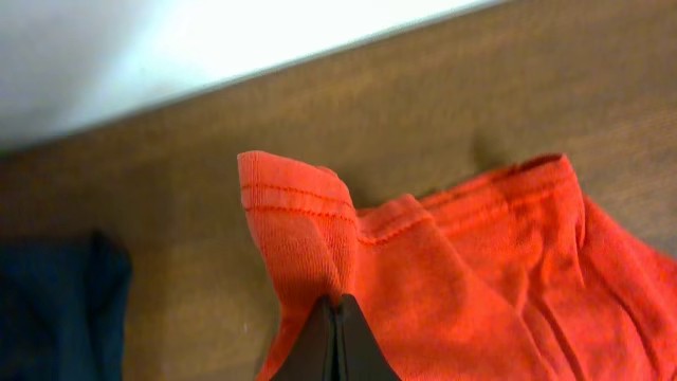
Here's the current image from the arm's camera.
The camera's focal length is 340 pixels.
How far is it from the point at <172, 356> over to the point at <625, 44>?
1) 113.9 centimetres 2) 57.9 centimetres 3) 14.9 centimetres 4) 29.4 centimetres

4

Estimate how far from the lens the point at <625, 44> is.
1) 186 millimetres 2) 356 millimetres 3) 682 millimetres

1

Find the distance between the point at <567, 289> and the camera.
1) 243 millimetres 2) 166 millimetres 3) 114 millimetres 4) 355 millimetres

2

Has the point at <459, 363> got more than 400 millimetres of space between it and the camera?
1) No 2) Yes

1

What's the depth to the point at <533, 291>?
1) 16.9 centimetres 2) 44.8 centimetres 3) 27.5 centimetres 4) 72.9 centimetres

1

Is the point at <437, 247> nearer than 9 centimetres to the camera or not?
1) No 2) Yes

1

